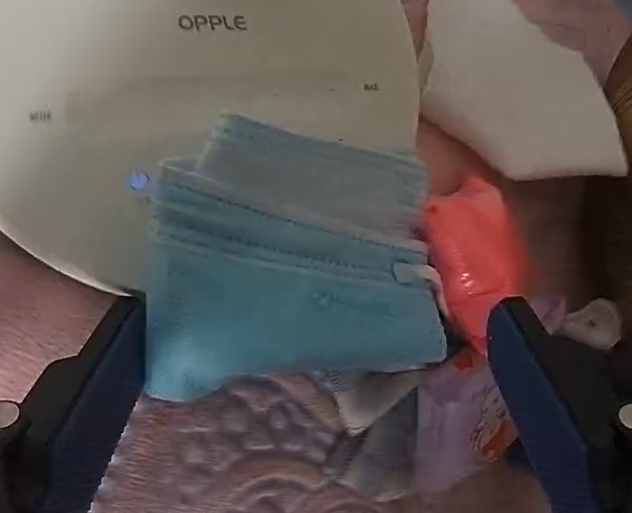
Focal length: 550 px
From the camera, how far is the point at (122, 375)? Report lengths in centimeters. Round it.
I'd estimate 10 centimeters.
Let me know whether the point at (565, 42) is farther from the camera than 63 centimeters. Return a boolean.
false
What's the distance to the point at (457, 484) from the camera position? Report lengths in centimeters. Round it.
Depth: 18 centimeters.
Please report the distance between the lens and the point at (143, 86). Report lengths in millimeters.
Depth: 119 millimeters.
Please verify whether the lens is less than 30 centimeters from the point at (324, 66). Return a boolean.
true
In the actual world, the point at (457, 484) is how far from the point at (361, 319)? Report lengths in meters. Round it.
Close to 0.10 meters.
